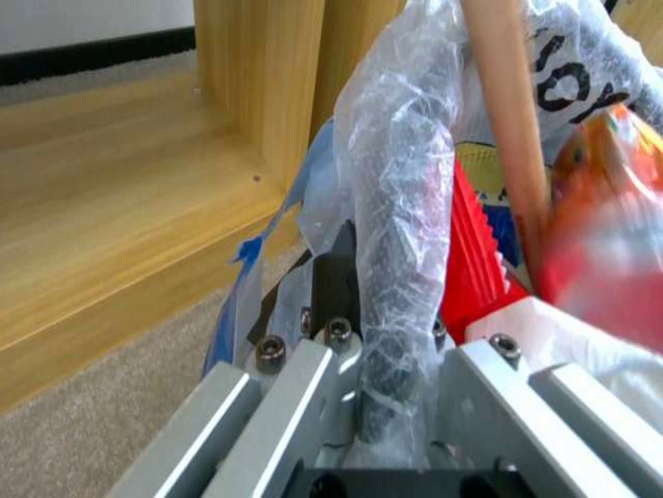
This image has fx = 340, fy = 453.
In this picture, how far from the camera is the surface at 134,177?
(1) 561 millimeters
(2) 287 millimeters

(1) 561 millimeters

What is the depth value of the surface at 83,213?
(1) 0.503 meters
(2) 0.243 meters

(1) 0.503 meters

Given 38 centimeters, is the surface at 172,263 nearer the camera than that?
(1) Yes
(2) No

(2) No

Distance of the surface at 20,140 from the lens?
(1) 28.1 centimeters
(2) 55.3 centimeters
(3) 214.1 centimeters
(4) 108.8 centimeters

(2) 55.3 centimeters

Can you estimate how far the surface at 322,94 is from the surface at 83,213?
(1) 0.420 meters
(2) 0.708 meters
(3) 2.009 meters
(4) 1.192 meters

(1) 0.420 meters

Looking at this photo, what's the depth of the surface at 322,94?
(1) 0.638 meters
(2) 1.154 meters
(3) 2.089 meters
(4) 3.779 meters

(1) 0.638 meters

